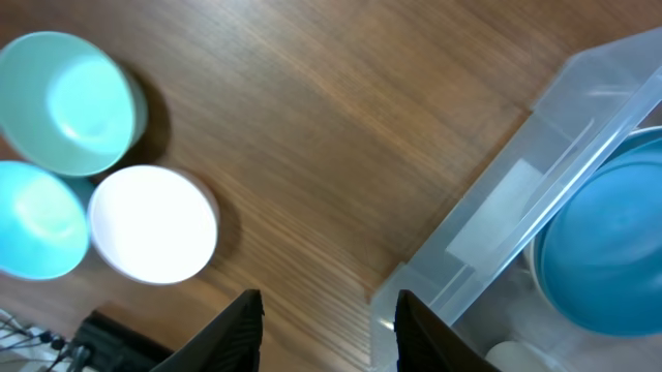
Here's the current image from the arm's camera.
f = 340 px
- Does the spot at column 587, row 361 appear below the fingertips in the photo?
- Yes.
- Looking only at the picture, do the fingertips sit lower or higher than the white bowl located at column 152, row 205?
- In the picture, the fingertips appear lower than the white bowl located at column 152, row 205.
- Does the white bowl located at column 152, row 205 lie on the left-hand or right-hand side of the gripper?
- Left!
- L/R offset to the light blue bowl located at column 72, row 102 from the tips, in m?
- It's 0.255 meters to the left.
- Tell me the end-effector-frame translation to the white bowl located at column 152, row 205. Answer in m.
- You'd move 0.175 meters to the left, 0.088 meters down and 0.214 meters forward.
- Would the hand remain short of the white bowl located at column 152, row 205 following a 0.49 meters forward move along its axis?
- no
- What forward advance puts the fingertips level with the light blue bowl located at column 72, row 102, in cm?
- I'd say 25.9 centimeters.
